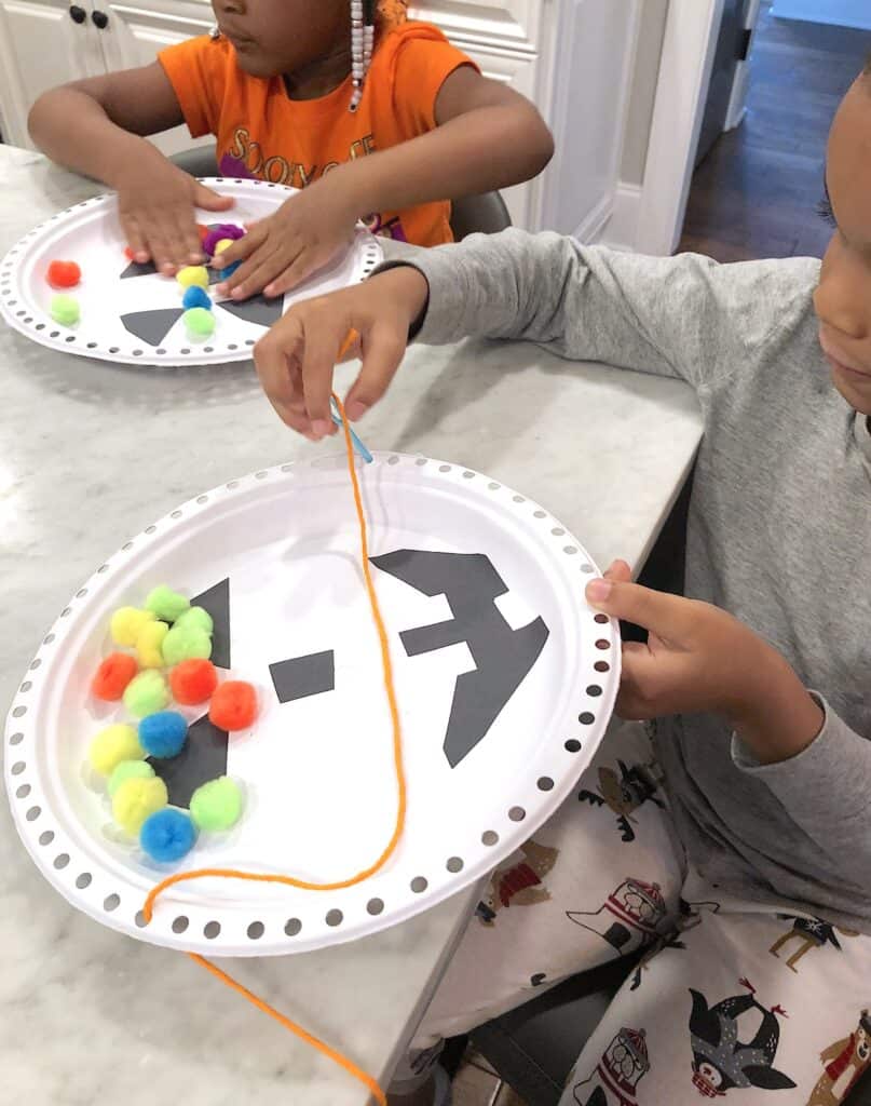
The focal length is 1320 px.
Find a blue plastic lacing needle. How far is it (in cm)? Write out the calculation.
Location: (353, 434)
Opposite edges: (329, 401), (370, 463)
Size in the image = sqrt((370 - 329)^2 + (463 - 401)^2) = 74 px
True size: about 3.2 cm
Distance = focal length * true size / size in the image = 1320 * 3.2 / 74 = 57.1 cm
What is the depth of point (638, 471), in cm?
58.0
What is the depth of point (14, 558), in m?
0.547
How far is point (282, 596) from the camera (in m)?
0.532
